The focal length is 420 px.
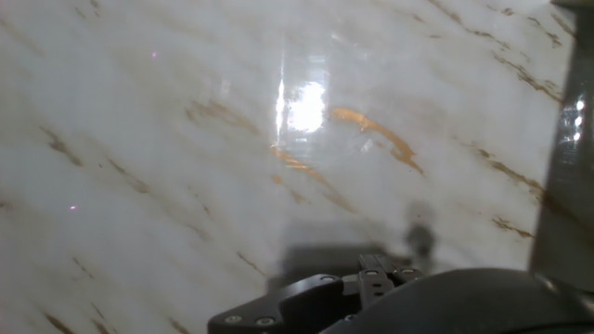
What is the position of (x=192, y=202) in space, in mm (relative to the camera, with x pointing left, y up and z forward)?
(110, -34, 419)

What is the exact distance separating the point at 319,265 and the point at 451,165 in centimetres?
16.6

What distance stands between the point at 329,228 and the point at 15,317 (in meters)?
0.32

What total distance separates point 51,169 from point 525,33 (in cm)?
48.9

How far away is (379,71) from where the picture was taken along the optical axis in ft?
1.38

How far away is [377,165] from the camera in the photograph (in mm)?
420

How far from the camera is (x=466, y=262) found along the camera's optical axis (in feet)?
1.38

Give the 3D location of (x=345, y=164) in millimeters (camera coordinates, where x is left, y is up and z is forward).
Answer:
(-43, 4, 420)

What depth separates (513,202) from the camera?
0.42 meters

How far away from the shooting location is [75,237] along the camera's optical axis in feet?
1.37

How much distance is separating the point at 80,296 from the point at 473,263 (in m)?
0.39

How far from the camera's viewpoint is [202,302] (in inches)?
16.47

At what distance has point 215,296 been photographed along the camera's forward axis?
0.42m

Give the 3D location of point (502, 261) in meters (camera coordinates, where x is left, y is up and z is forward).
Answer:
(-0.200, -0.092, 0.422)

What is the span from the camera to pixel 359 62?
0.42 m

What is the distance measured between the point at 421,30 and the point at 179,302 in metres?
0.36

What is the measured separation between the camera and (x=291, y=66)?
419mm

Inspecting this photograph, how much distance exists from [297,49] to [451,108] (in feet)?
0.54
